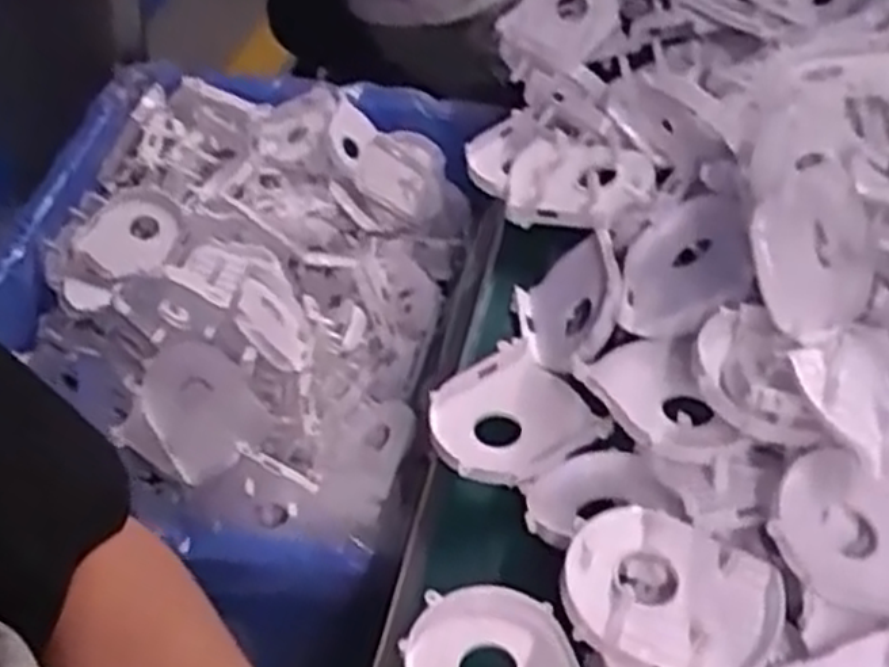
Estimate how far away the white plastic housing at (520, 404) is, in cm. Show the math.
Opposite edges: (448, 465), (564, 381)
Real size ≈ 7.0 cm
Size in pixels = √((564 - 448)² + (465 - 381)²) = 143 px
Focal length ≈ 1010 px
Distance = focal length × real size / size in pixels = 1010 × 7.0 / 143 = 49.4 cm
